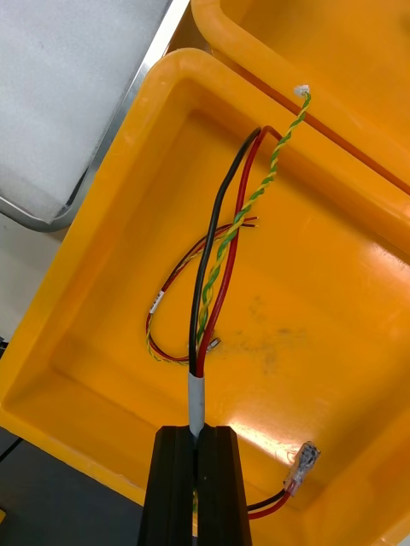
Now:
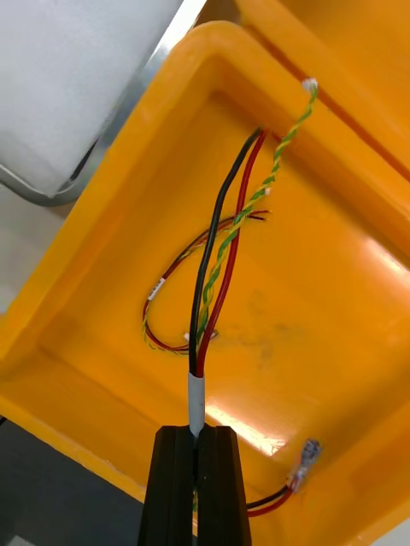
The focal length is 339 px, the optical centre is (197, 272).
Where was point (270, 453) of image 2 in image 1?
[286, 459]
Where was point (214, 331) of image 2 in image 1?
[217, 338]
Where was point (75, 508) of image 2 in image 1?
[104, 537]
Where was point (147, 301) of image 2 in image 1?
[149, 315]
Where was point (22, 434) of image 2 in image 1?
[46, 463]
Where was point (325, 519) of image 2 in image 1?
[347, 524]
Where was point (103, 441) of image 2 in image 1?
[116, 456]
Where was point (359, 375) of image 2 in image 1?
[365, 372]
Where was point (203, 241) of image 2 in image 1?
[198, 251]
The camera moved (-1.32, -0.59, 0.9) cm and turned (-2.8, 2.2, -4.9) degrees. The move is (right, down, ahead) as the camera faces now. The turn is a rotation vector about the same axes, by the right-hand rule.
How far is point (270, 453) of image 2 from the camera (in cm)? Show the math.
Same point in image 1: (286, 459)
Lens distortion: small
With the camera's turn undone = (286, 459) rotated by (2.8, -2.2, 4.9) degrees = (255, 443)
Parallax in x = 255 − 270 = -15 px
Pixels from centre = 255 − 197 = 58 px
Depth = (focal length × move right − pixels from centre × move ahead) / parallax = (339 × (-1.32) − 58 × 0.9) / (-15) = (-447.48 − 52.2) / (-15) = -499.68 / (-15) = 33.3 cm
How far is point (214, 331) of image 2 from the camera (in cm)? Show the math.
Same point in image 1: (217, 338)
Lens distortion: small
With the camera's turn undone = (217, 338) rotated by (2.8, -2.2, 4.9) degrees = (199, 322)
Parallax in x = 199 − 214 = -15 px
Pixels from centre = 199 − 197 = 2 px
Depth = (focal length × move right − pixels from centre × move ahead) / parallax = (339 × (-1.32) − 2 × 0.9) / (-15) = (-447.48 − 1.8) / (-15) = -449.28 / (-15) = 30.0 cm
